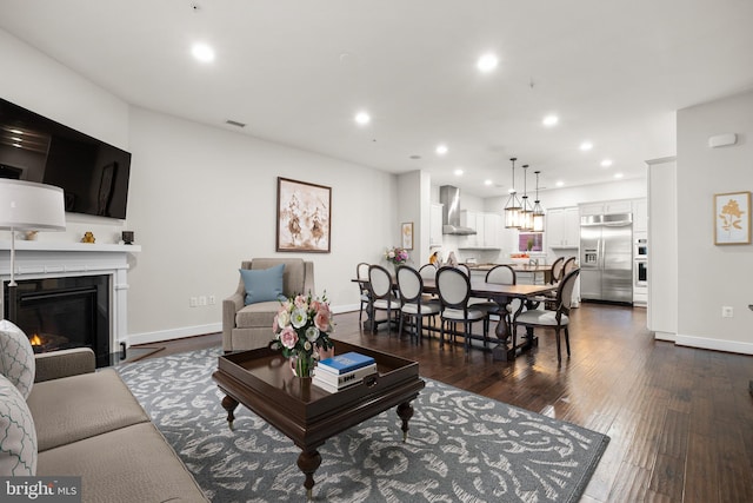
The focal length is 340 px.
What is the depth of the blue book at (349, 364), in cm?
171.2
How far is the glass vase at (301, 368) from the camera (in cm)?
181.4
